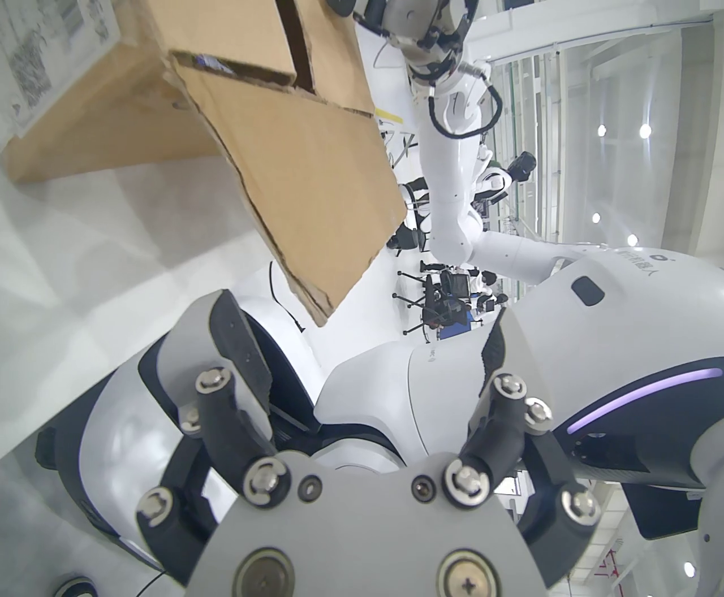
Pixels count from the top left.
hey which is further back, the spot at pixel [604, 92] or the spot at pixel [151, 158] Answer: The spot at pixel [604, 92].
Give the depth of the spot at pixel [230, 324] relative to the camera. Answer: 10.0 centimetres.
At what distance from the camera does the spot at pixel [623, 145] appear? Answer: 466.2 centimetres.
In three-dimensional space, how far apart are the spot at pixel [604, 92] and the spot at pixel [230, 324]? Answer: 744.8 centimetres.
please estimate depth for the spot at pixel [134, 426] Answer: 45.5 centimetres.
